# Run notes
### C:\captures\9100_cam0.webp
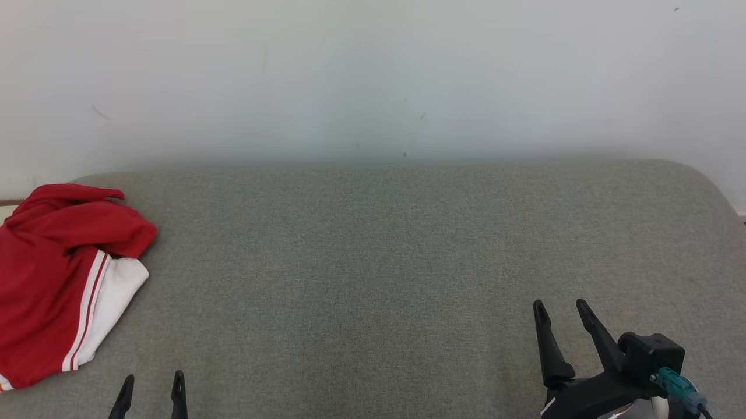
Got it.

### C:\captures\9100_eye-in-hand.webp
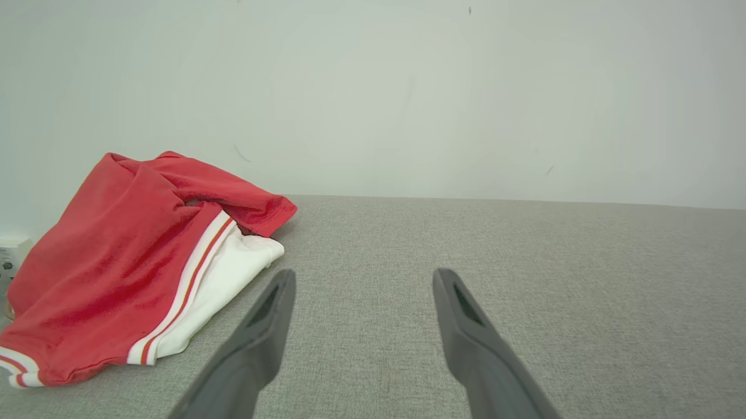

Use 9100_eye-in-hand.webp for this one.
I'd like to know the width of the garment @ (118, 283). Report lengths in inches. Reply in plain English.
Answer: For the garment @ (118, 283), the width is 8.9 inches.
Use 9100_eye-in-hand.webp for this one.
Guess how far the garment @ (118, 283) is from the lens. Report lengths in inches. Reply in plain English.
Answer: The image puts the garment @ (118, 283) at a depth of 10.3 inches.
